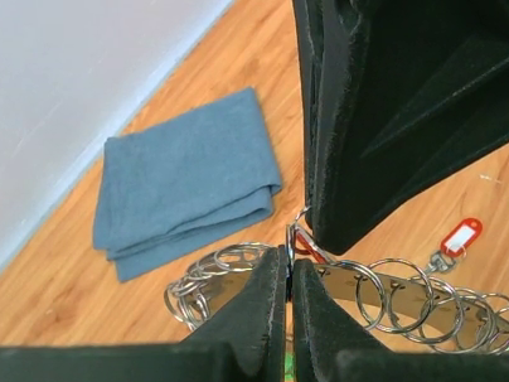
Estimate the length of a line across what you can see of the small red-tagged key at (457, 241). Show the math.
Physical size ≈ 4.6 cm
Opposite edges: (447, 255), (475, 219)
Size in pixels = √((475 − 447)² + (255 − 219)²) = 46 px
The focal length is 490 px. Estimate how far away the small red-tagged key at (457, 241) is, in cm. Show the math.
Distance from the camera = focal length × physical size ÷ size in pixels = 490 × 4.6 ÷ 46 = 49.0 cm
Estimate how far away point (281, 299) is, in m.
0.104
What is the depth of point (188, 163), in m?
0.652
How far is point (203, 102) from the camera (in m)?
0.732
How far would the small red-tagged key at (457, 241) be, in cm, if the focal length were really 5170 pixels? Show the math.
Distance from the camera = focal length × physical size ÷ size in pixels = 5170 × 4.6 ÷ 46 = 517.0 cm
